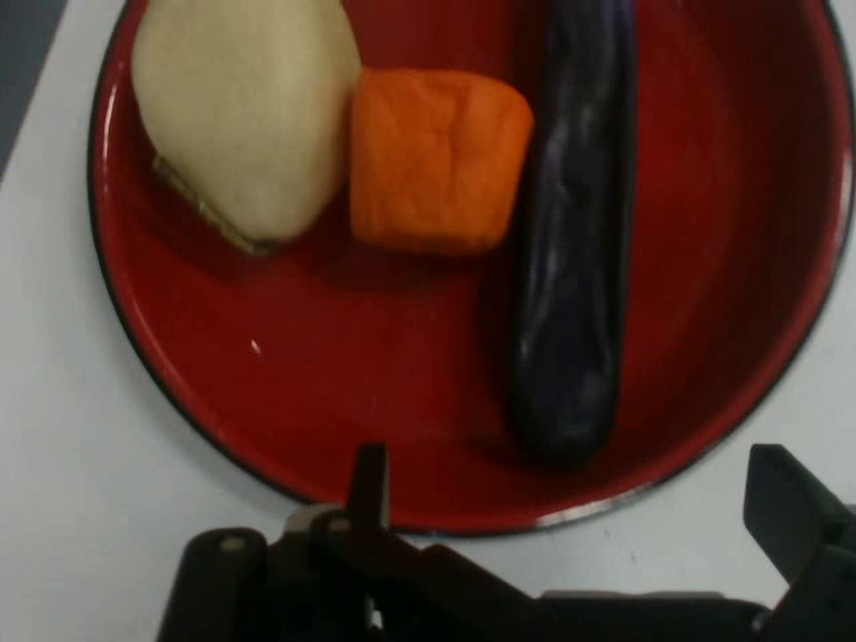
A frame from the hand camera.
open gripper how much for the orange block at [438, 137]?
Approx. 5.0 cm.
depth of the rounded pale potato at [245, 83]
Approx. 23.3 cm.
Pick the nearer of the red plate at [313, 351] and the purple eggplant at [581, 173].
The purple eggplant.
